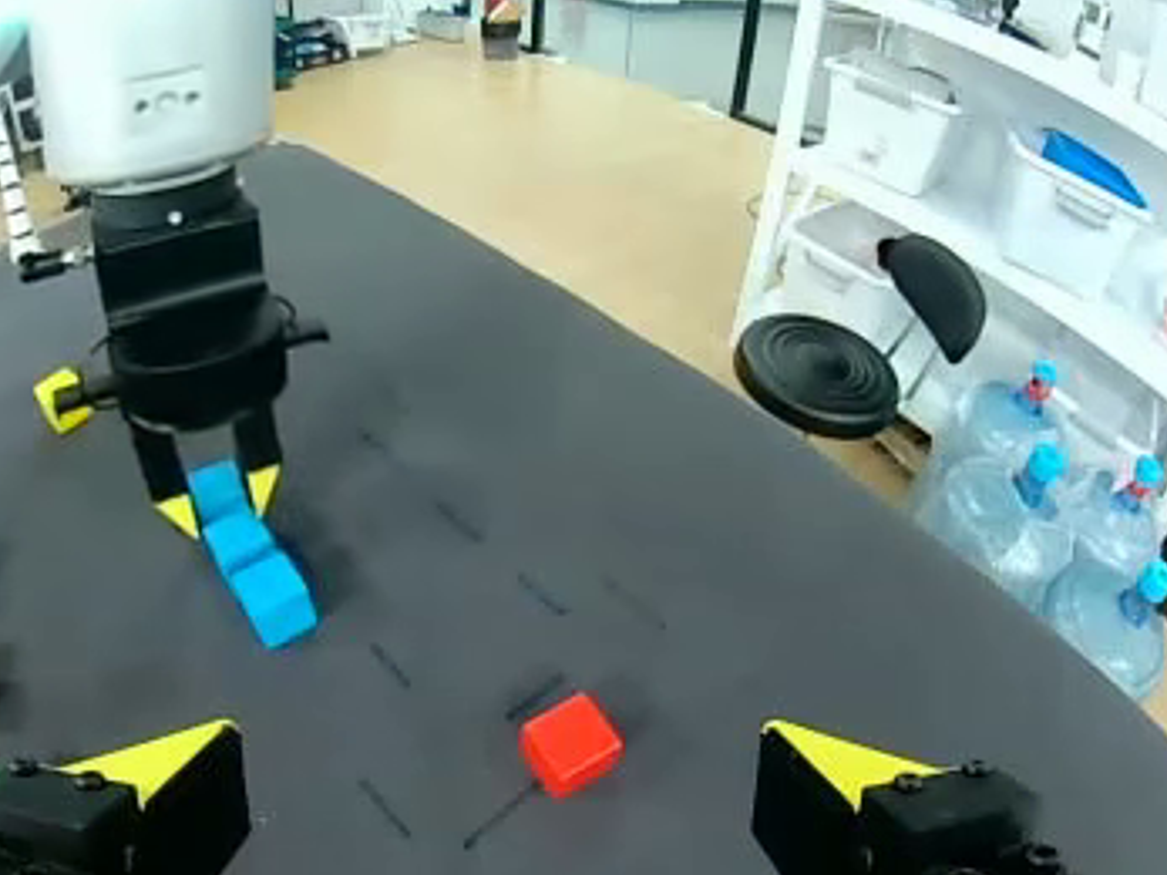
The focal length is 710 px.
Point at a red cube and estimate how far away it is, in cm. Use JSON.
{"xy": [566, 742], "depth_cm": 27.7}
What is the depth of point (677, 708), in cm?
32.1
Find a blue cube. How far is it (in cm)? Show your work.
Position in the image: (270, 590)
Endpoints: (256, 564), (296, 638)
Size in pixels = √((296 - 256)² + (638 - 564)²) = 84 px
Physical size ≈ 4.1 cm
Distance = focal length · physical size / size in pixels = 710 · 4.1 / 84 = 34.7 cm
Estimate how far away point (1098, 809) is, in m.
0.265
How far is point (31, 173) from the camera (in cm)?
294.2
